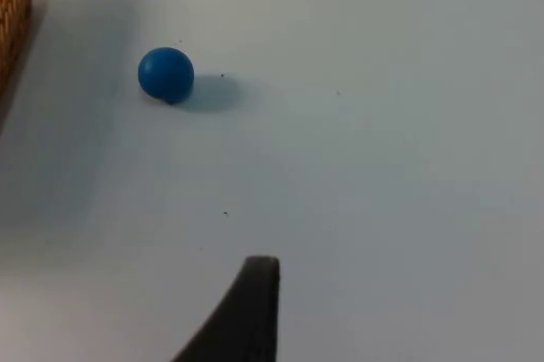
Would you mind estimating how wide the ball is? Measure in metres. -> I'd say 0.043 meters.
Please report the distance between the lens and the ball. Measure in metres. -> Close to 0.490 meters.
